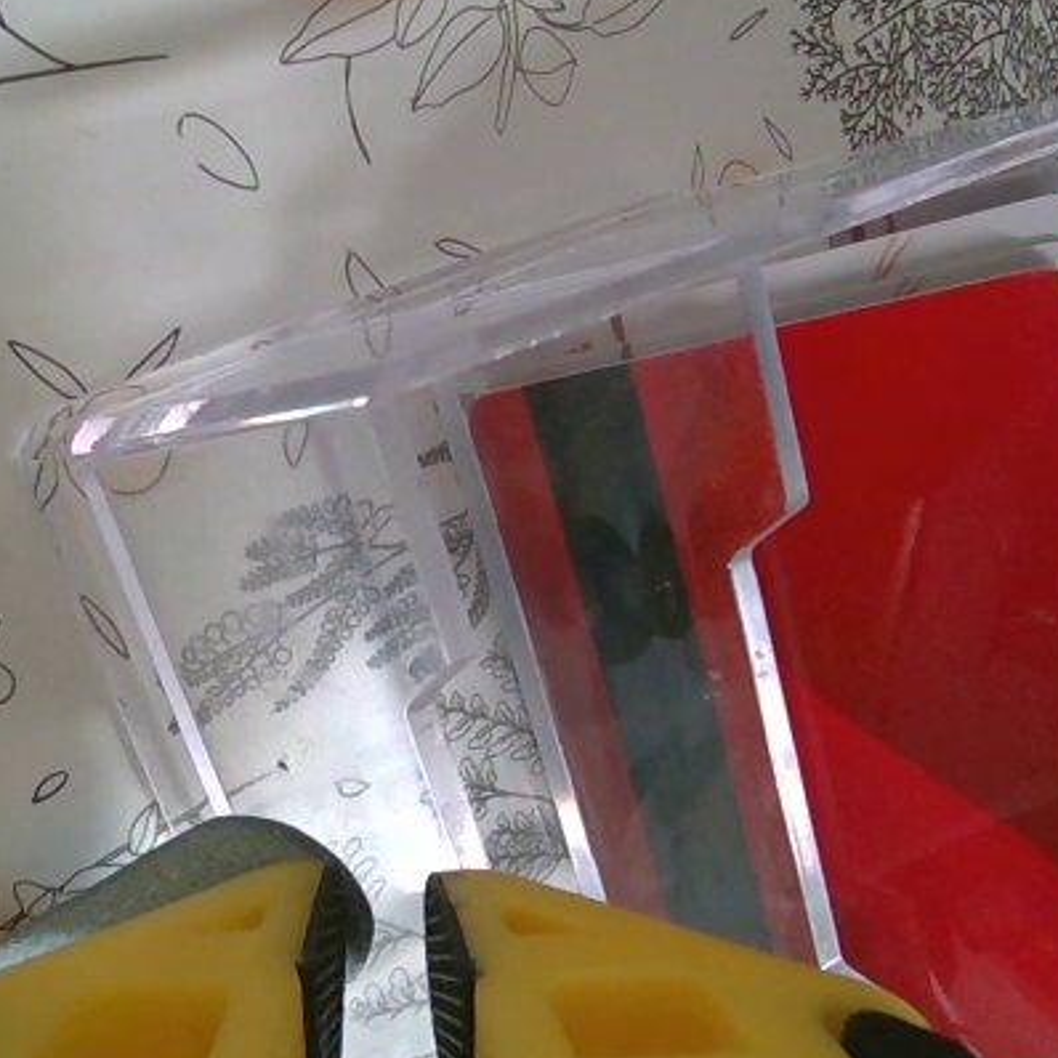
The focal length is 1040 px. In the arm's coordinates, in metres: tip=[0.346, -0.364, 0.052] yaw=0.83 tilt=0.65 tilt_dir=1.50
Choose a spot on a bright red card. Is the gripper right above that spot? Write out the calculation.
Bright red card: pixel (958, 612)
Where the gripper would land: (256, 806)
Offset right in the image ≈ 0.047 m
Offset up in the image ≈ 0.026 m
Image right, in the arm's axes = (cos(yaw), sin(yaw)) = (cos(0.83), sin(0.83)) = (0.675, 0.738)
Image up, in the arm's axes = (-sin(yaw), cos(yaw)) = (-0.738, 0.675)
Move = offset right × image right + offset up × image up = 0.047 × (0.675, 0.738) + 0.026 × (-0.738, 0.675) = (0.013, 0.052) m
Goal = tip + move = (0.346, -0.364) + (0.013, 0.052) = (0.359, -0.312) m
Length of the move = √(0.013² + 0.052²) = 0.054 m
Lined up (within 0.02 m)? 0.054 ≥ 0.02, so no
